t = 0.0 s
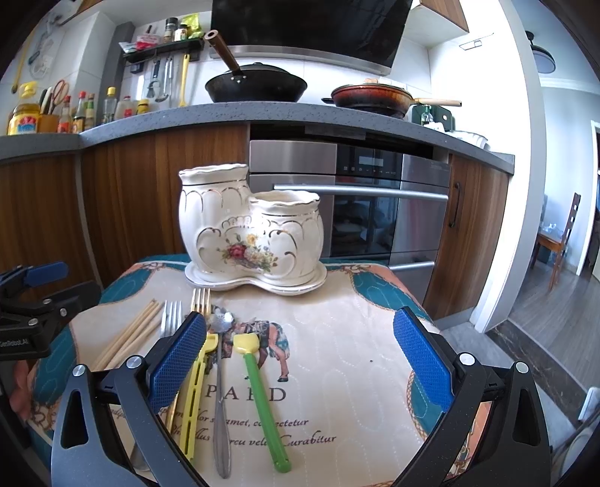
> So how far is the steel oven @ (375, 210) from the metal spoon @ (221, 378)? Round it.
21 inches
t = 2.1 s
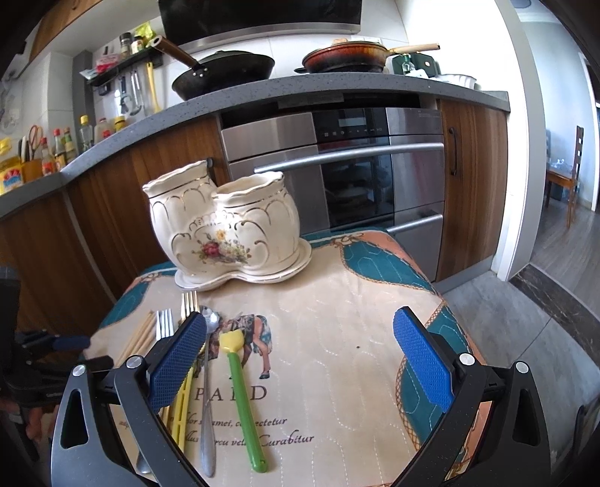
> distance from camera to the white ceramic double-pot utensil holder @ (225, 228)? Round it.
9 inches
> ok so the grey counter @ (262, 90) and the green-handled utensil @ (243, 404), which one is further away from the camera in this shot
the grey counter
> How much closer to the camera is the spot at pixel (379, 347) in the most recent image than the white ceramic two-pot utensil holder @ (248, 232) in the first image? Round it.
3 inches
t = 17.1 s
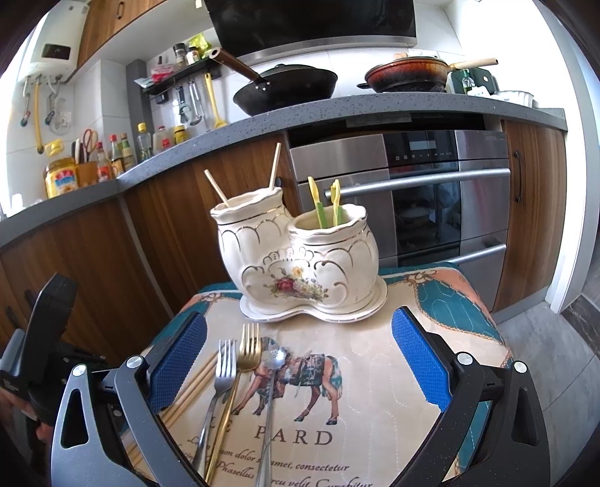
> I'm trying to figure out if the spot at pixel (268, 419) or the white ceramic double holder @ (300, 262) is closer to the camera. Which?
the spot at pixel (268, 419)
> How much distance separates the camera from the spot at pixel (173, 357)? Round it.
3 inches
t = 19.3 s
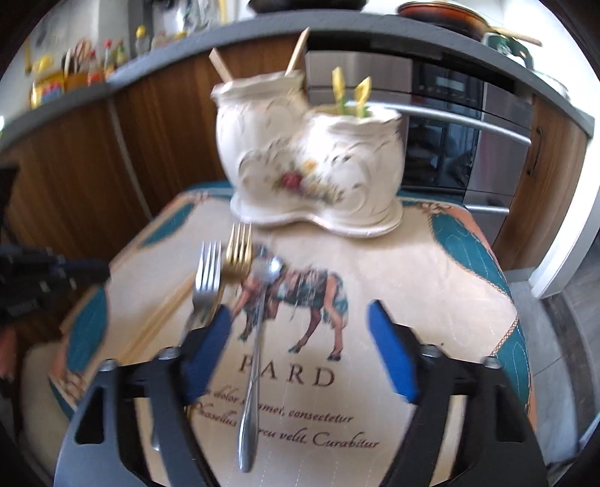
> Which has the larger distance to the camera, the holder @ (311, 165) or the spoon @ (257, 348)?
the holder
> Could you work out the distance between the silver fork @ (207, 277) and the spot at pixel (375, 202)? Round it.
6 inches
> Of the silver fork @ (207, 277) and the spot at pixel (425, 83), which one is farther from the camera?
the spot at pixel (425, 83)
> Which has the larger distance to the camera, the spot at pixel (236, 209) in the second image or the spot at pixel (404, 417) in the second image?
the spot at pixel (236, 209) in the second image
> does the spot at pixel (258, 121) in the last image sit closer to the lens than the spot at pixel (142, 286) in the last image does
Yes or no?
yes
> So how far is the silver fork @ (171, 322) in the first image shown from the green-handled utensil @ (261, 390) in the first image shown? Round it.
5 inches
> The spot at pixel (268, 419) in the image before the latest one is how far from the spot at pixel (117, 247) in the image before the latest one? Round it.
23 inches
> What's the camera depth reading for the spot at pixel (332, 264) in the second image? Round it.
11 inches
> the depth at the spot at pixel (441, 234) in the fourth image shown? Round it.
9 inches
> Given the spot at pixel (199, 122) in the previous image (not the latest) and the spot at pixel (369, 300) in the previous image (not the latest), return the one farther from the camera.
the spot at pixel (199, 122) in the previous image (not the latest)
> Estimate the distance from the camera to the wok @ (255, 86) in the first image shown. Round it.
22 inches
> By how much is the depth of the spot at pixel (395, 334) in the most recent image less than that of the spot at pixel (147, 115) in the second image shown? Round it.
26 inches
